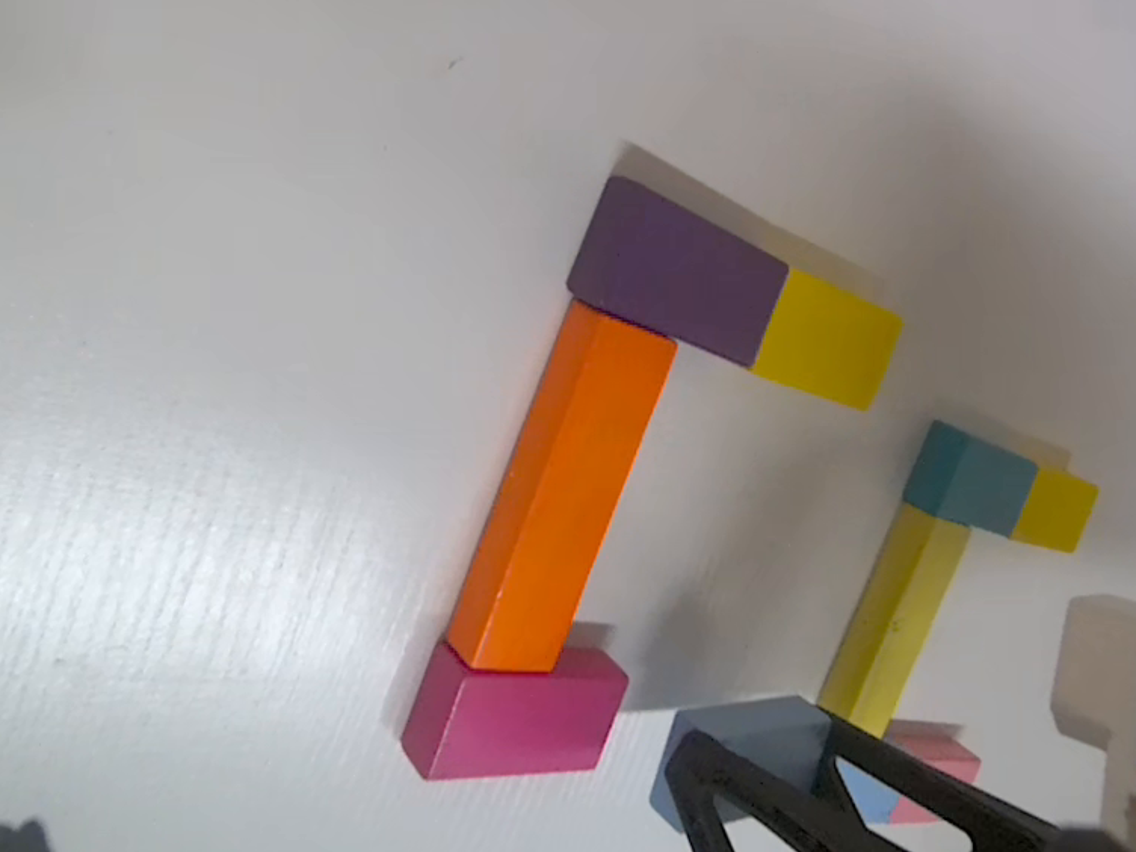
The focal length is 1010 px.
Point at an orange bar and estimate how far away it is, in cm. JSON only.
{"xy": [603, 376], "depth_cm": 25.0}
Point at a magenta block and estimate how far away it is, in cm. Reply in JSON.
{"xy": [493, 722], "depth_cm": 25.9}
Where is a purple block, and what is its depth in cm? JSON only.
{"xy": [663, 269], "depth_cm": 24.9}
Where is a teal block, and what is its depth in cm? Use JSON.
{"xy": [966, 484], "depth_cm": 36.4}
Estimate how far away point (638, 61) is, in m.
0.244
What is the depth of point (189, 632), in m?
0.219
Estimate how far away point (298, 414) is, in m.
0.219
